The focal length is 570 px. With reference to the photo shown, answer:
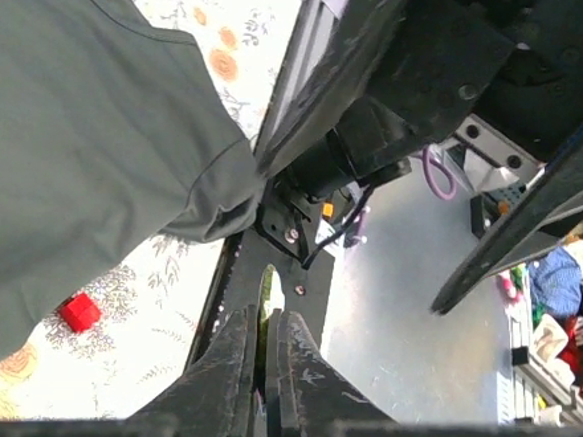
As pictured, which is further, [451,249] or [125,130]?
[451,249]

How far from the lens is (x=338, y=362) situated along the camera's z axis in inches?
21.69

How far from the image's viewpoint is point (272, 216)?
1.786 ft

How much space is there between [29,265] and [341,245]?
1.145 feet

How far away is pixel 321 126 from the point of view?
0.201m

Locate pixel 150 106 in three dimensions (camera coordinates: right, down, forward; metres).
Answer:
(-0.118, -0.092, 0.477)

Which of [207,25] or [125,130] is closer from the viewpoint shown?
[125,130]

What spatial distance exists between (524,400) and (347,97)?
751mm

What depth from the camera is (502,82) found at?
218 millimetres

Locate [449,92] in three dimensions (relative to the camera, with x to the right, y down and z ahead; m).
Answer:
(0.059, -0.047, 0.215)

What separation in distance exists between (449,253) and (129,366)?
0.541 metres

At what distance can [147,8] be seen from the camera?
0.541m

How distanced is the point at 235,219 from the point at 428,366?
32.1cm

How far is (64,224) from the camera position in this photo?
0.386 metres

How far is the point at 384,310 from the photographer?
0.641 m

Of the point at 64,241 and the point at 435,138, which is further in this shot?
the point at 64,241

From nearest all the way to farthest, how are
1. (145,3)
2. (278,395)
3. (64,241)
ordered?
1. (278,395)
2. (64,241)
3. (145,3)

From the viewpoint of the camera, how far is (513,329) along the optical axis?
87.5cm

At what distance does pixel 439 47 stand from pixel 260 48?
1.543ft

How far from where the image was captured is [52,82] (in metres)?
0.426

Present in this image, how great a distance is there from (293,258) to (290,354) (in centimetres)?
44.8

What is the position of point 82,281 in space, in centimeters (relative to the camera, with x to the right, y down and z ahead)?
(-14.0, 4.2, 37.5)

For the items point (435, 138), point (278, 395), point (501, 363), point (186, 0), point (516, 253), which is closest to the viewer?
point (278, 395)
